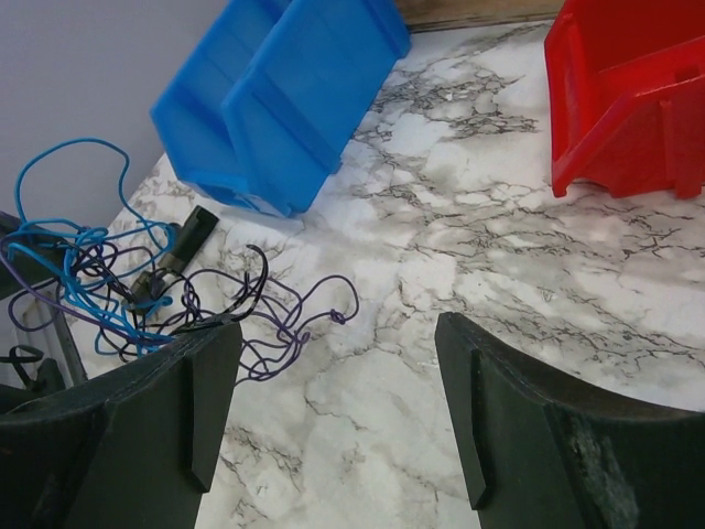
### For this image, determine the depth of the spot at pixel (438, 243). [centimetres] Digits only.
28.2

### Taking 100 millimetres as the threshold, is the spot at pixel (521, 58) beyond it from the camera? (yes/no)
Yes

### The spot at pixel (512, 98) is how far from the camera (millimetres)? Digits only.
304

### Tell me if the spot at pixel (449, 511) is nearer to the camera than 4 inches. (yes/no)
No

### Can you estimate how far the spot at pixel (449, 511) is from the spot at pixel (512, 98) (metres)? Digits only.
0.264

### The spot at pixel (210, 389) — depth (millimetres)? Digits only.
119

